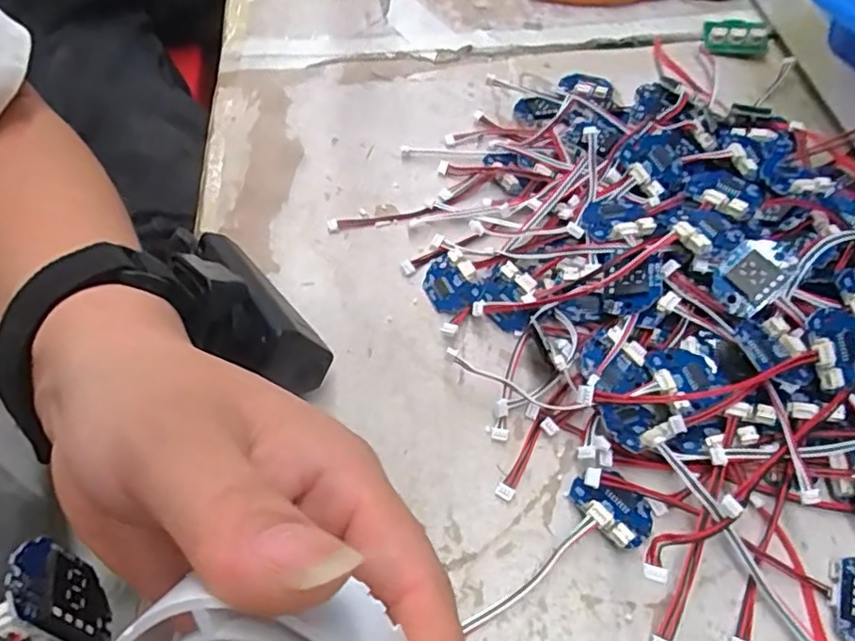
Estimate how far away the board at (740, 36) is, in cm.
34.9
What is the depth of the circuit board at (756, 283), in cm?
22.6
